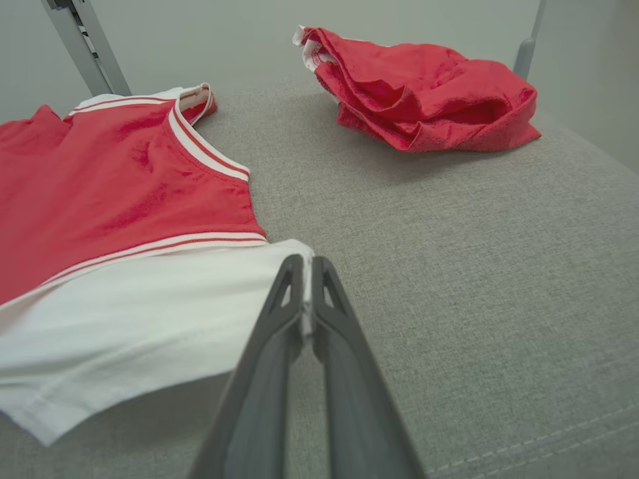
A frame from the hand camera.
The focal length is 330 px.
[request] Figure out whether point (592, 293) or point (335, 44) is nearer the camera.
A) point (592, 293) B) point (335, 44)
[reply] A)
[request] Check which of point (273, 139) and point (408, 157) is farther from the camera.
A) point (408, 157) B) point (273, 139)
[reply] B)
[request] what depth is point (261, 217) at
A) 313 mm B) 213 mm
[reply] B)
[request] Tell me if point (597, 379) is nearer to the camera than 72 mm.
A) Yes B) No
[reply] B)
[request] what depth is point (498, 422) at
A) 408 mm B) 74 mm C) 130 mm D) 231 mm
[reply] C)
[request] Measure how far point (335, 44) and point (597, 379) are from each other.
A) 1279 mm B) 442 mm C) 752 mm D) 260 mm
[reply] D)
